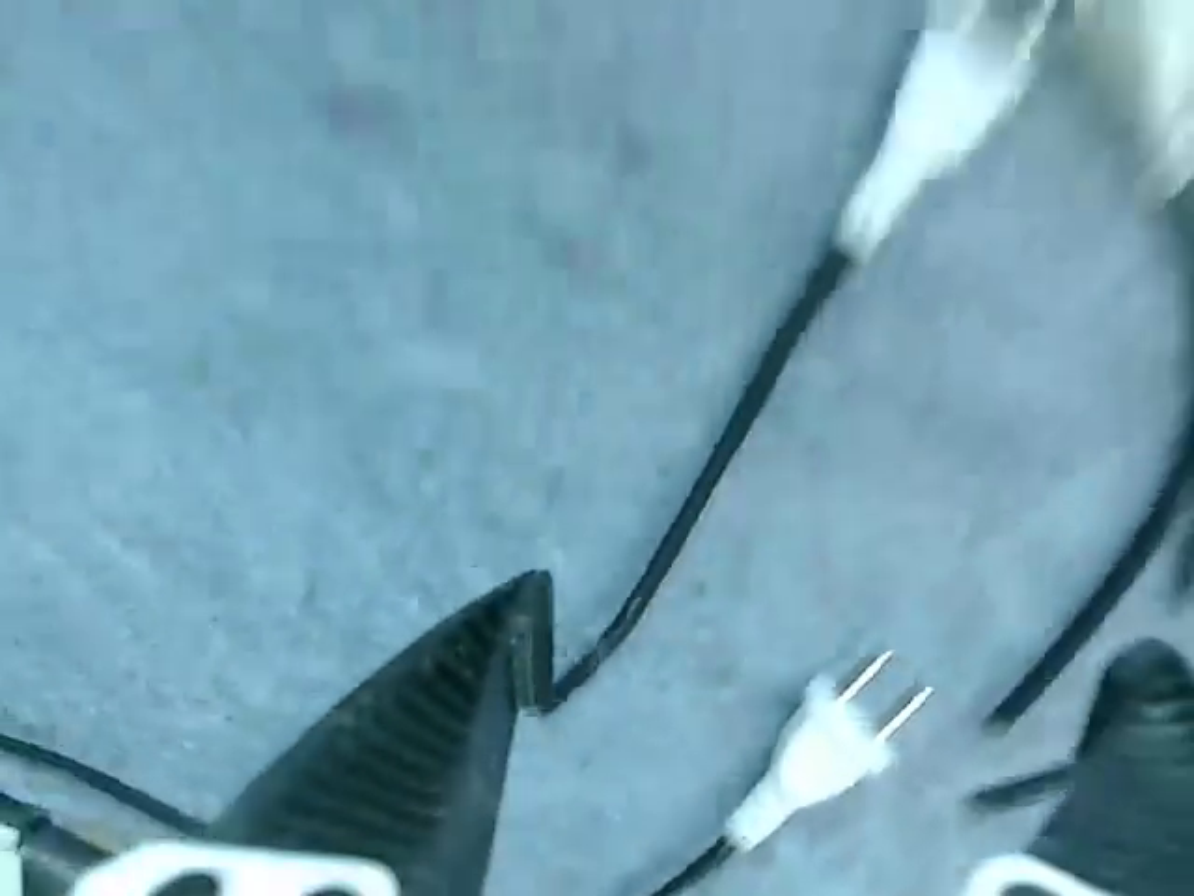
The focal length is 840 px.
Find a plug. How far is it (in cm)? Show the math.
Pixel: (831, 747)
Opposite edges: (783, 732), (863, 780)
Size in pixels = sqrt((863 - 783)^2 + (780 - 732)^2) = 93 px
Actual size ≈ 2.0 cm
Depth = focal length * actual size / size in pixels = 840 * 2.0 / 93 = 18.1 cm
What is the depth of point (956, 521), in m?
0.190
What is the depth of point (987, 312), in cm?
18.2
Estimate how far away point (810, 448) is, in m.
0.190
